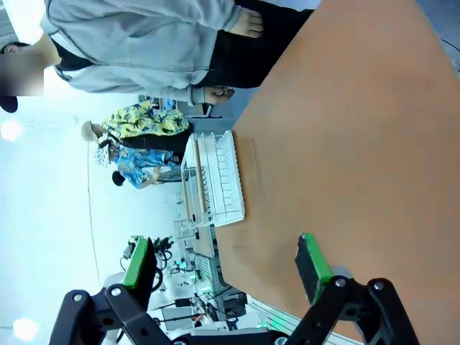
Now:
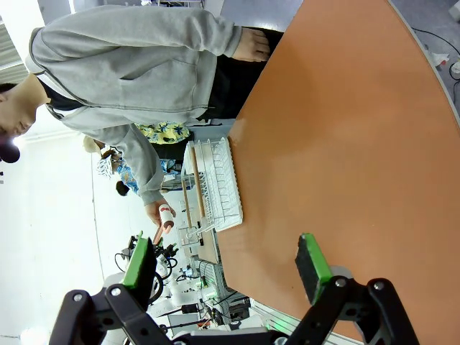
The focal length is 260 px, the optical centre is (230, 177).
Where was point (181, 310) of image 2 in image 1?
[175, 303]
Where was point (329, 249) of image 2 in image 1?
[337, 250]
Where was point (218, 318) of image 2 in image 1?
[212, 312]
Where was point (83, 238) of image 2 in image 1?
[78, 229]
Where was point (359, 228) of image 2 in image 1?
[370, 231]
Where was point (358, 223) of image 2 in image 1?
[370, 225]
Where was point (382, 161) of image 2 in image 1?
[398, 164]
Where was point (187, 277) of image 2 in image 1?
[181, 270]
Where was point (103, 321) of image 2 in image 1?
on the gripper
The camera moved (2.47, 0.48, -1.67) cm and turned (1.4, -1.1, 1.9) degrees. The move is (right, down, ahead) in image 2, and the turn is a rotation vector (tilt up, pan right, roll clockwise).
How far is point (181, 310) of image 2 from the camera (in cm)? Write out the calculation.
Match in image 1: (175, 303)
Lens distortion: too large to triangulate
Estimated depth: about 239.7 cm
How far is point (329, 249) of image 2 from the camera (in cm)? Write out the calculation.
Match in image 1: (337, 250)
Lens distortion: too large to triangulate
Estimated depth: about 43.7 cm
